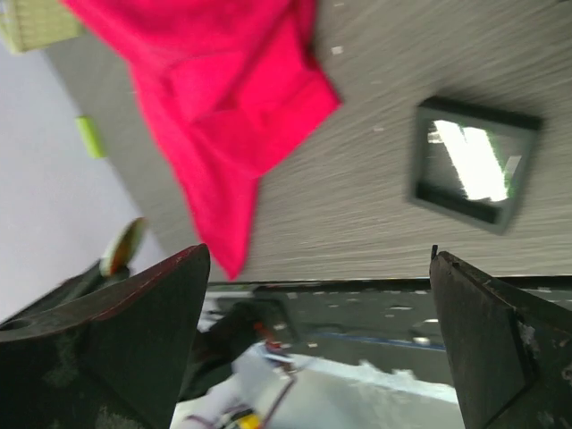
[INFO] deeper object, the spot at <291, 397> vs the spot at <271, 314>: the spot at <291, 397>
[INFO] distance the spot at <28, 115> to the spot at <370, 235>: 28.1 inches
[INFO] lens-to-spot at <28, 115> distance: 29.6 inches
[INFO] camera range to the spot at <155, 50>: 10.2 inches
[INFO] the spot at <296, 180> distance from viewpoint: 14.6 inches
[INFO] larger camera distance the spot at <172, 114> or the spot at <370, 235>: the spot at <172, 114>
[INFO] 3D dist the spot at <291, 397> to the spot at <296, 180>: 16.9 inches
